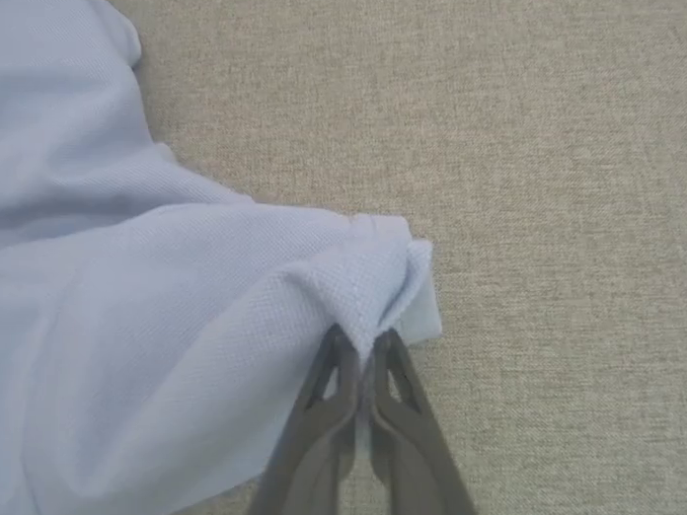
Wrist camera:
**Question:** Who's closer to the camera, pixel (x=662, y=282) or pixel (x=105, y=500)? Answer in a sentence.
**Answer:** When pixel (x=662, y=282) and pixel (x=105, y=500) are compared by distance to the camera, the closer is pixel (x=105, y=500).

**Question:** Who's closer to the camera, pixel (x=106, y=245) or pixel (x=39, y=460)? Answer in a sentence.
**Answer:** For pixel (x=106, y=245) versus pixel (x=39, y=460), closer to the camera is pixel (x=39, y=460).

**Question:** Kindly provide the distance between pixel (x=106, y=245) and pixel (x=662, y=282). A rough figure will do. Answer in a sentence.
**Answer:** From pixel (x=106, y=245) to pixel (x=662, y=282) it is 0.17 meters.

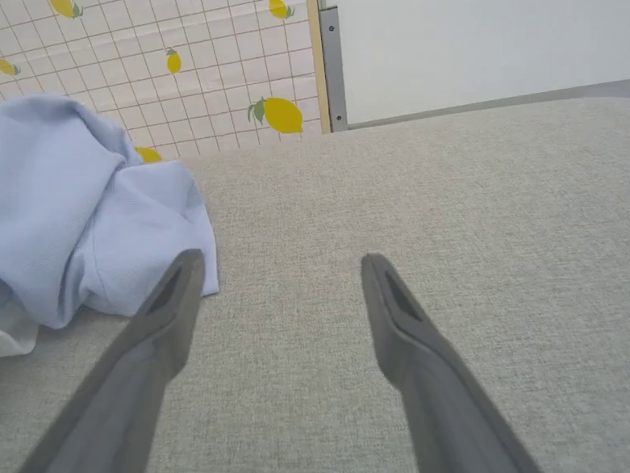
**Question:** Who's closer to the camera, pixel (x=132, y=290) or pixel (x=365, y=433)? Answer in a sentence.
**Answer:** When pixel (x=132, y=290) and pixel (x=365, y=433) are compared by distance to the camera, the closer is pixel (x=365, y=433).

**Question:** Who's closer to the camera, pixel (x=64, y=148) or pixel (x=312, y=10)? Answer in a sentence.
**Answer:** For pixel (x=64, y=148) versus pixel (x=312, y=10), closer to the camera is pixel (x=64, y=148).

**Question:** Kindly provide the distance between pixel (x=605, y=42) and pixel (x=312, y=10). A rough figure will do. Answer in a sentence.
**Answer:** From pixel (x=605, y=42) to pixel (x=312, y=10) it is 0.76 meters.

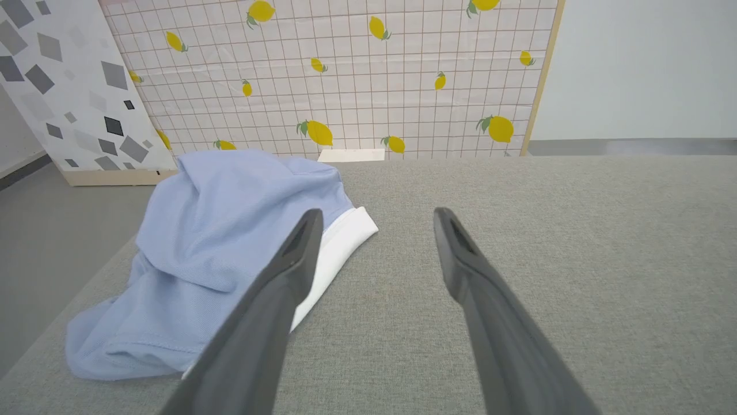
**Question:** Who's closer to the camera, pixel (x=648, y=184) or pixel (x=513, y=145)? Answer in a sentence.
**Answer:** When pixel (x=648, y=184) and pixel (x=513, y=145) are compared by distance to the camera, the closer is pixel (x=648, y=184).

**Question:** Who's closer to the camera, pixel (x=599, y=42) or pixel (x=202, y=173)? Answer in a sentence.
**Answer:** For pixel (x=599, y=42) versus pixel (x=202, y=173), closer to the camera is pixel (x=202, y=173).

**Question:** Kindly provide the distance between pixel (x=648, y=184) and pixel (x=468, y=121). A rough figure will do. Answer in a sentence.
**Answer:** From pixel (x=648, y=184) to pixel (x=468, y=121) it is 0.59 meters.

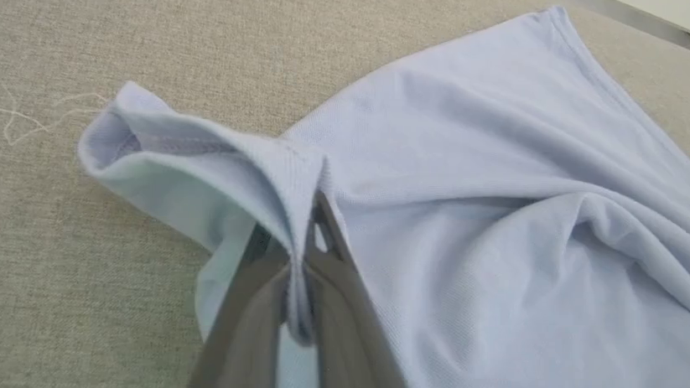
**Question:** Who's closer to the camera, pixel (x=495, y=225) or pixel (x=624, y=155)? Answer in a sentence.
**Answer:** When pixel (x=495, y=225) and pixel (x=624, y=155) are compared by distance to the camera, the closer is pixel (x=495, y=225).

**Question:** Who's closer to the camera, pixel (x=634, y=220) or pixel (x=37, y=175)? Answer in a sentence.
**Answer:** For pixel (x=634, y=220) versus pixel (x=37, y=175), closer to the camera is pixel (x=37, y=175).

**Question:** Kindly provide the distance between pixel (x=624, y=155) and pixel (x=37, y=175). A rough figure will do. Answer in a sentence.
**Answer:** From pixel (x=624, y=155) to pixel (x=37, y=175) it is 0.34 meters.

